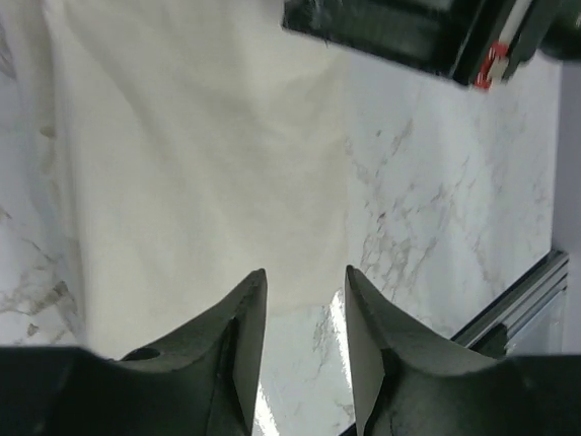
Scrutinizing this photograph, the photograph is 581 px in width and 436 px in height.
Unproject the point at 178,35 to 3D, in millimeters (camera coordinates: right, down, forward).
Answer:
(-69, -113, 252)

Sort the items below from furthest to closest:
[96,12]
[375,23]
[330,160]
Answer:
[330,160] → [96,12] → [375,23]

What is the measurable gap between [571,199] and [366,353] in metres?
0.70

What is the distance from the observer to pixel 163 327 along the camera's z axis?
0.915 ft

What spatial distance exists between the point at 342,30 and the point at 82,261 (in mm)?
200

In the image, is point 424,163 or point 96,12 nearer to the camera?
point 96,12

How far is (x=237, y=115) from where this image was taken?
283 millimetres

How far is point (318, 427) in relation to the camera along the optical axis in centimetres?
41.6

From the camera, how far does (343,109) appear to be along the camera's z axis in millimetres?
334

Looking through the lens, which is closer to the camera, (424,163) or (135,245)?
(135,245)

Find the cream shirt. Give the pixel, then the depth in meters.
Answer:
[180, 155], 0.268 meters

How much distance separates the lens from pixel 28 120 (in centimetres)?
22.1

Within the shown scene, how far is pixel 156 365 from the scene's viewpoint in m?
0.07

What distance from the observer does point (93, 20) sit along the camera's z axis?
0.23m

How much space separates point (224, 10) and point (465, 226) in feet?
1.20

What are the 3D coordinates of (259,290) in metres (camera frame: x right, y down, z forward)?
(-0.010, 0.024, 0.132)

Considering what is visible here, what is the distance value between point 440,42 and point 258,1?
5.60 inches

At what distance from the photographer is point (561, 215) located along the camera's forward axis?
65.1 centimetres
